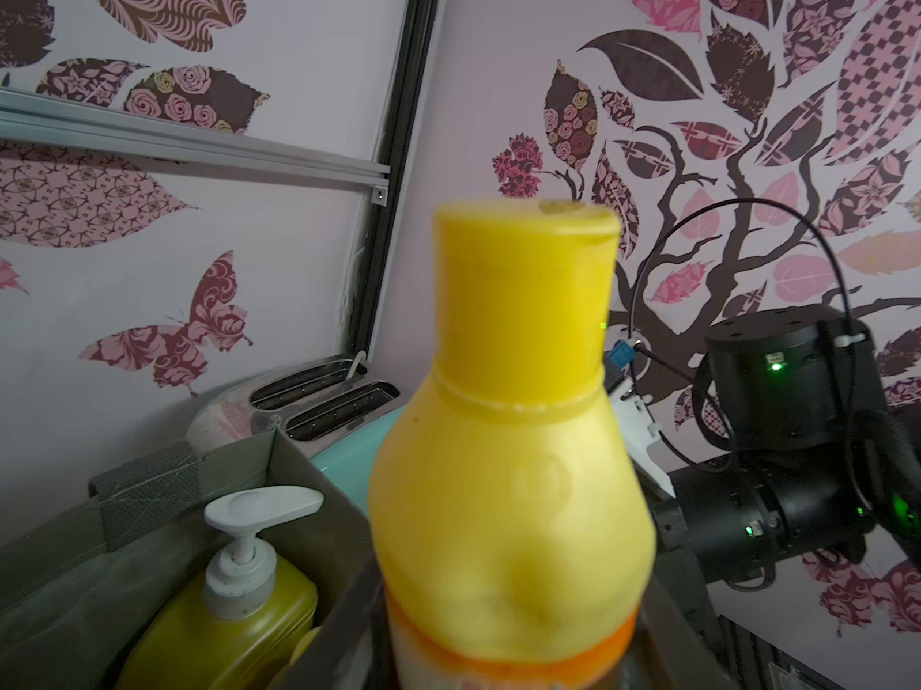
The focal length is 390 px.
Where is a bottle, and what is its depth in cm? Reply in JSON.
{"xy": [513, 527], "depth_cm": 5.6}
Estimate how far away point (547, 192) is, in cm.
58.2
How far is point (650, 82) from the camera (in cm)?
50.3
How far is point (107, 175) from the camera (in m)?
0.352
